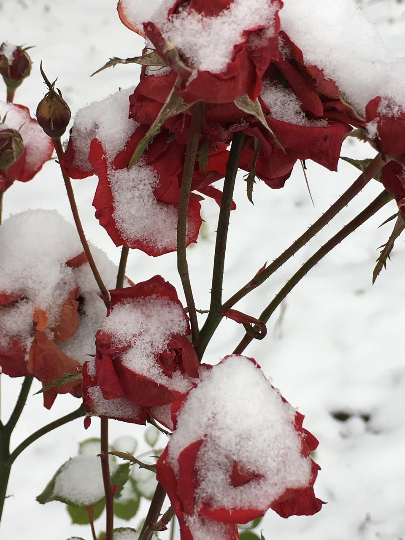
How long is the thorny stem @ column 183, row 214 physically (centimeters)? Around 11.5 cm long.
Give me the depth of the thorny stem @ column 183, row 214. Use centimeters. Estimated at 40.1 cm.
